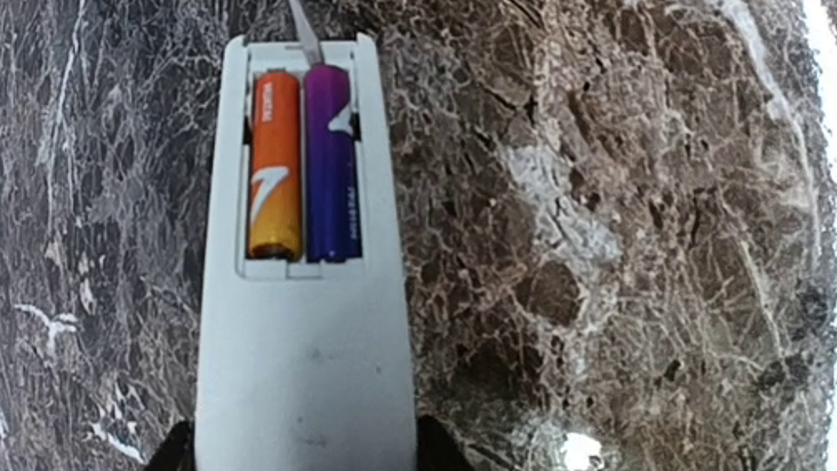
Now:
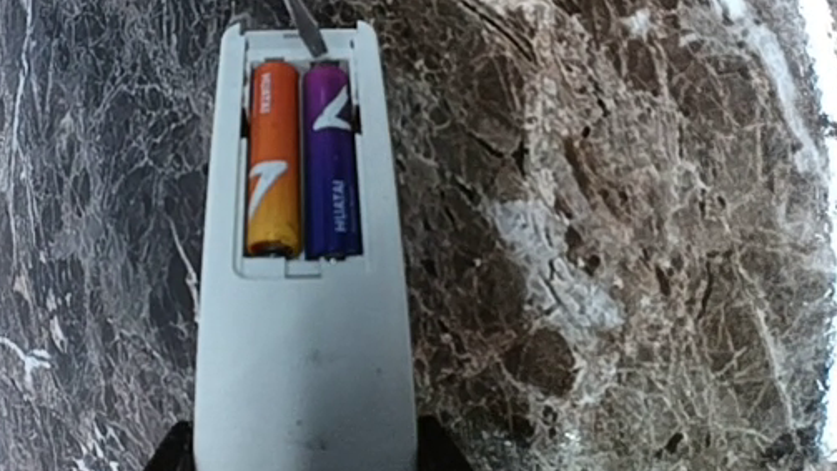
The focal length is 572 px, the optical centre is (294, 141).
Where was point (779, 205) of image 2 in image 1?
[755, 147]
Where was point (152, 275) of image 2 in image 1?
[189, 231]
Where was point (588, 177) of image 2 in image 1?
[588, 124]
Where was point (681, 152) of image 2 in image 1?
[668, 102]
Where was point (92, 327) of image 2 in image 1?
[123, 286]
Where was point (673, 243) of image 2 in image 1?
[663, 181]
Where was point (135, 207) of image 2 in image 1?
[178, 167]
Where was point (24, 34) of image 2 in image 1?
[76, 15]
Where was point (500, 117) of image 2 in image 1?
[513, 75]
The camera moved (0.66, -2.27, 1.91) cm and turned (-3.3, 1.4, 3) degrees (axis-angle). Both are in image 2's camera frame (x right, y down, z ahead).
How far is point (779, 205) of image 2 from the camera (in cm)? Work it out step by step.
In image 1: (755, 147)
Lens distortion: too large to triangulate
Depth by eye ≈ 8.5 cm
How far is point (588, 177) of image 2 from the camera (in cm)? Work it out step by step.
In image 1: (588, 124)
Lens distortion: too large to triangulate
Depth by eye ≈ 11.0 cm
